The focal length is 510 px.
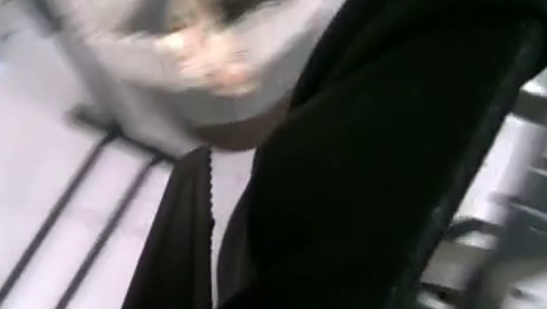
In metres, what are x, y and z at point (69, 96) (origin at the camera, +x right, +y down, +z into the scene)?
(-0.546, -0.158, 1.312)

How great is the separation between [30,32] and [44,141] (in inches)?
15.23

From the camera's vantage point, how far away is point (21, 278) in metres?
1.080

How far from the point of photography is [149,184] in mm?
1184

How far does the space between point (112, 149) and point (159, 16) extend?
0.354 metres

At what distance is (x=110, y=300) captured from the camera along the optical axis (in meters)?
1.057

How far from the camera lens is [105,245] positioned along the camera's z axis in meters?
1.116

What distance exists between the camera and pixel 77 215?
45.32 inches

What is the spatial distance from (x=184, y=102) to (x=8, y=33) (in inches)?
31.32

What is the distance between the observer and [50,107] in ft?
4.259

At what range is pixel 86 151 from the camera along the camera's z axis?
1233mm

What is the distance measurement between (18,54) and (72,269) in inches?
26.98

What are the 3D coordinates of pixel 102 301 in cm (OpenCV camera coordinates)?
(-37.2, 32.3, 105.7)

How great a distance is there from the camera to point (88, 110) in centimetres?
127.7

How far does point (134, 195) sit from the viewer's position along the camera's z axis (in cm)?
117.4

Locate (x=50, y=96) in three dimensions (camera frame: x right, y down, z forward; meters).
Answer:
(-0.601, -0.159, 1.314)

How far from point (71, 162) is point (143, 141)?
199 mm

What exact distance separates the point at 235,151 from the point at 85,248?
1.368ft
